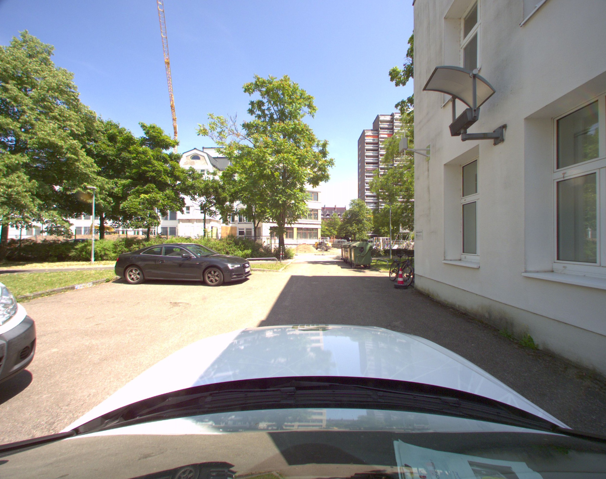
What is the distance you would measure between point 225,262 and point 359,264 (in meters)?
7.22

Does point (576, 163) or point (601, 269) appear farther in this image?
point (576, 163)

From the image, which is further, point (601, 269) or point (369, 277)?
point (369, 277)

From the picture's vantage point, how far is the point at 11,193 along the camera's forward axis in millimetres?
9093

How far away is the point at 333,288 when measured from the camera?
703 centimetres

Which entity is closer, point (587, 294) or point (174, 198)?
point (587, 294)

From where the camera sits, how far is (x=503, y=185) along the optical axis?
370cm

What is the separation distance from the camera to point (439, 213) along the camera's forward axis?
5.55m

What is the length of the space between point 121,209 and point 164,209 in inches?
109

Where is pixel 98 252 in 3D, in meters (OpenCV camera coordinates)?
(-13.56, 0.90, 14.75)

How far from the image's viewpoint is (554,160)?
343 centimetres

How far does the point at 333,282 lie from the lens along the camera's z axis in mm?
8062

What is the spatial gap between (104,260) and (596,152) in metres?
21.6

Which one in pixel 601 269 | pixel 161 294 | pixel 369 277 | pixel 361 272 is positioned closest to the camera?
pixel 601 269

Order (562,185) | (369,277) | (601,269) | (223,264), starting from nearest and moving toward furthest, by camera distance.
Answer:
(601,269) → (562,185) → (223,264) → (369,277)

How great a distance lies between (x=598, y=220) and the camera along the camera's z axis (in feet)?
9.12

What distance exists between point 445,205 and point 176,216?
184ft

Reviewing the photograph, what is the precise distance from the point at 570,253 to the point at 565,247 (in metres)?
0.15

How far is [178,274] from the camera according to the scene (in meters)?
7.38

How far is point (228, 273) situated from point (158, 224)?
38.6 ft

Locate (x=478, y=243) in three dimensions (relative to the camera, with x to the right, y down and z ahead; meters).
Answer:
(3.18, 0.10, 4.21)

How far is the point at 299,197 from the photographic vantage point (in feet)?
52.4

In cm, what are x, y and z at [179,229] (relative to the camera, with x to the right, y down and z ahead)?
(-2669, -188, 4729)
